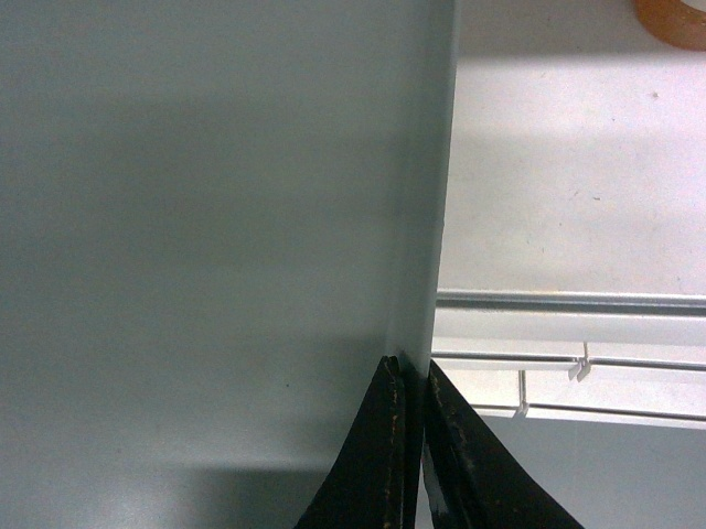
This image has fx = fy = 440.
Input: I'd like the distance from the camera to pixel (517, 297). Answer in m. Answer in JSON.
Output: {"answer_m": 0.206}
Input: distance camera pixel (46, 330)
Answer in m. Answer in JSON.
Output: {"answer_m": 0.119}
Input: Depth reading at pixel (545, 105)? Answer in m. Answer in JSON.
Output: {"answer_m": 0.232}
Input: which one closer to camera, pixel (553, 290) or pixel (296, 261)? Answer in JSON.
Output: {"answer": "pixel (296, 261)"}
Input: Does the camera see pixel (223, 355) from a shorter distance than pixel (102, 69)? Answer in JSON.
Output: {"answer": true}
